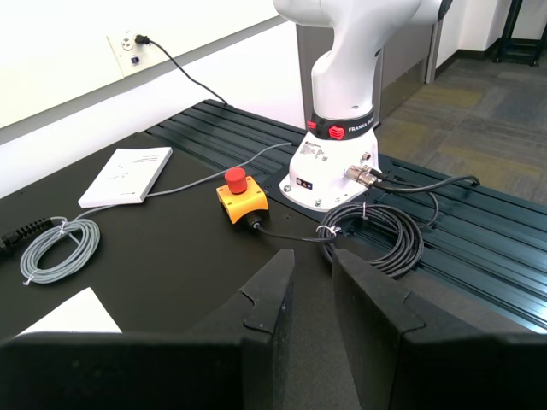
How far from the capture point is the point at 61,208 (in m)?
0.757

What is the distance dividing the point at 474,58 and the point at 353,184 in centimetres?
353.8

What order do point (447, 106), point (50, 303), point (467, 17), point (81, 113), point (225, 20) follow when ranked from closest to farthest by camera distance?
point (50, 303), point (81, 113), point (225, 20), point (447, 106), point (467, 17)

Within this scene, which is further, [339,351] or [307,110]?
[307,110]

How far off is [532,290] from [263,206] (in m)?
0.431

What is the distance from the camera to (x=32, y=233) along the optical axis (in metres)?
0.683

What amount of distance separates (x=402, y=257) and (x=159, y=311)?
0.382 m

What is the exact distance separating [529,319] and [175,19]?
1.170 metres

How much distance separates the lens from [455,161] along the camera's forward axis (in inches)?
81.04

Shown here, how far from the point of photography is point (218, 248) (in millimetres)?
598

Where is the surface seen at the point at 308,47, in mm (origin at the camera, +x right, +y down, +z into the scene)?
(127, -775, 1622)

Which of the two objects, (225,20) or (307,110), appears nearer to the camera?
(225,20)

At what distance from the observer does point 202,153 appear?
871 millimetres

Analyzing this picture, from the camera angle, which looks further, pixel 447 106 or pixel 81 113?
pixel 447 106

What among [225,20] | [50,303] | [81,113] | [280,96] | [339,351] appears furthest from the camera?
[280,96]

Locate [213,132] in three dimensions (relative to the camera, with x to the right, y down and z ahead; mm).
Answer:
(-196, -209, 953)

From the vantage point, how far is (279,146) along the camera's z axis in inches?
33.39

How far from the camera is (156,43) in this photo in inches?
39.60

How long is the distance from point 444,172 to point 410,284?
67.58 inches

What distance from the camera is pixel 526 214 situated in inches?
22.64

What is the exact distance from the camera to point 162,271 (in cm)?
57.4

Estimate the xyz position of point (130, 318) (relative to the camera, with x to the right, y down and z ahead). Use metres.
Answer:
(-0.233, 0.173, 0.509)

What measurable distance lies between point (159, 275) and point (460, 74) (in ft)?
11.179
